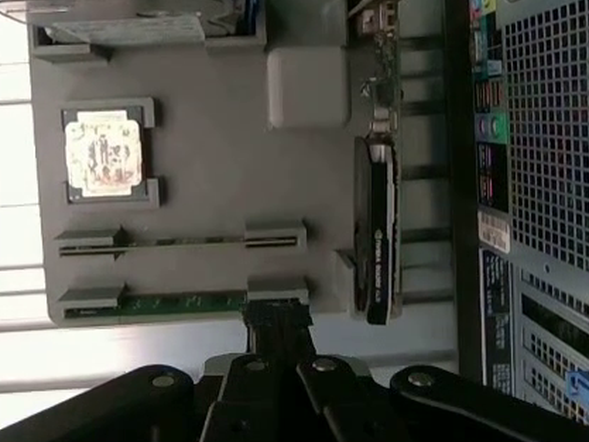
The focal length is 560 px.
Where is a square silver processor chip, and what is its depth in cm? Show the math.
Position in the image: (103, 147)
Endpoints: (104, 110), (104, 196)
Size in the image = 196 - 110 = 86 px
True size ~ 5.0 cm
Distance from the camera = focal length * true size / size in the image = 560 * 5.0 / 86 = 32.6 cm
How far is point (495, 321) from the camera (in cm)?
33.3
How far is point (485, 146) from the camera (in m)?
0.312
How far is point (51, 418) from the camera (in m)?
0.087
